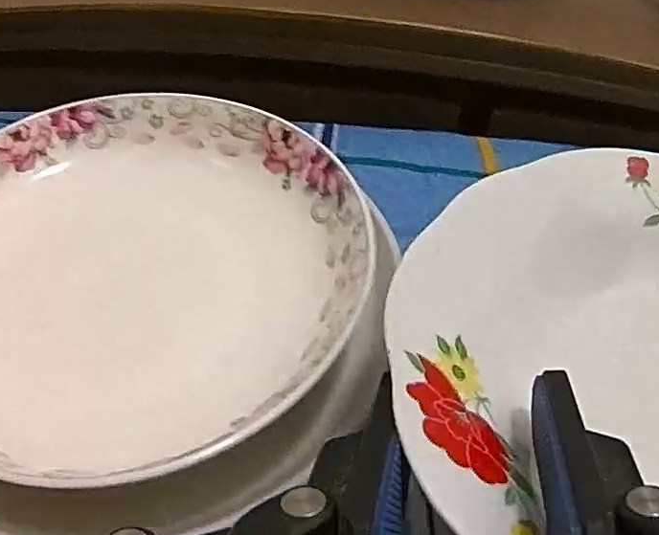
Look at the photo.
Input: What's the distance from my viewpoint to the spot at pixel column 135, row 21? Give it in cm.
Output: It's 30.0 cm away.
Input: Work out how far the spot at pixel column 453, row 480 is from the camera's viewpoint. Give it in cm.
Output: It's 9.6 cm away.
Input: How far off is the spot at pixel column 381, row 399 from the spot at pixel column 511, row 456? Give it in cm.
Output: About 3.0 cm, straight-line.
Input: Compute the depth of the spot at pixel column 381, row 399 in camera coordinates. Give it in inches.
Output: About 4.3 in from the camera.
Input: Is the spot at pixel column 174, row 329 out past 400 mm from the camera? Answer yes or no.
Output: No
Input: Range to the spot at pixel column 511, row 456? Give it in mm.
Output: Somewhere near 111 mm.
